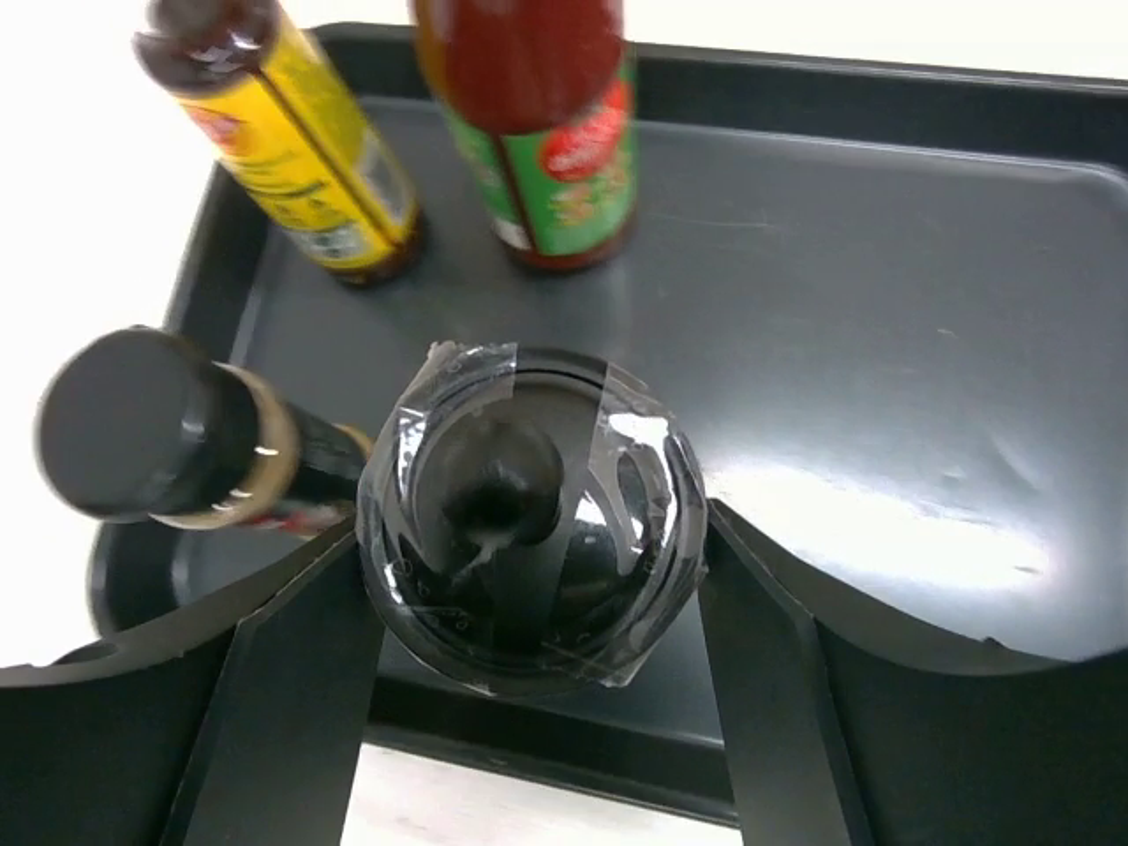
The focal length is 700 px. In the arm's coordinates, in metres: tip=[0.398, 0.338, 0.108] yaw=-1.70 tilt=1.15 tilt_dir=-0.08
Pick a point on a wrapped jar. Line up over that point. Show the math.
Wrapped jar: pixel (529, 512)
Going straight down, the gripper lands at: (544, 518)
Error right in the image ≈ 0.004 m
Error up in the image ≈ -0.005 m
Image right, in the arm's axes = (cos(yaw), sin(yaw)) = (cos(-1.70), sin(-1.70)) = (-0.129, -0.992)
Image up, in the arm's axes = (-sin(yaw), cos(yaw)) = (0.992, -0.129)
Move = error right × image right + error up × image up = 0.004 × (-0.129, -0.992) + (-0.005) × (0.992, -0.129) = (-0.005, -0.003) m
Goal = tip + move = (0.398, 0.338) + (-0.005, -0.003) = (0.393, 0.335) m
Distance to move = √((-0.005)² + (-0.003)²) = 0.006 m
Lined up before moving (within 0.02 m)? 0.006 < 0.02, so yes
